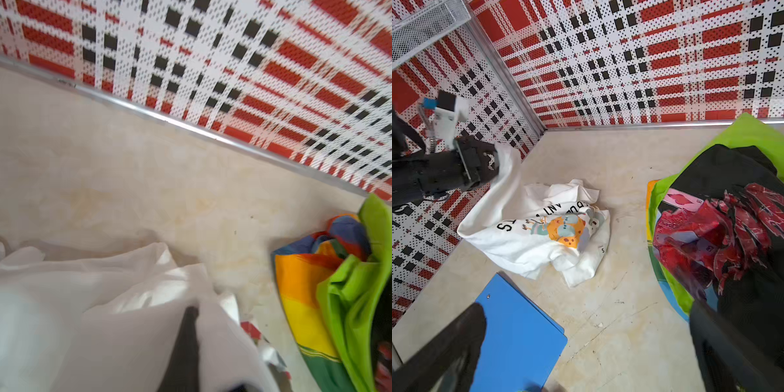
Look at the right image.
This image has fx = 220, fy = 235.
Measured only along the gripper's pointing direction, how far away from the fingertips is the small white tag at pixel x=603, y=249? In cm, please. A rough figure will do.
27
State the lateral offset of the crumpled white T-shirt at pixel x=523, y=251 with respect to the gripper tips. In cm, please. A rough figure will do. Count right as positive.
-11
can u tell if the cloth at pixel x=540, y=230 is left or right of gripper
left
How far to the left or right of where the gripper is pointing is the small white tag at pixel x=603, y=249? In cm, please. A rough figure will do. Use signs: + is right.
+3
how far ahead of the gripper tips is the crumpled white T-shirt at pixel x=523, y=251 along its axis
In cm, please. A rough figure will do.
23
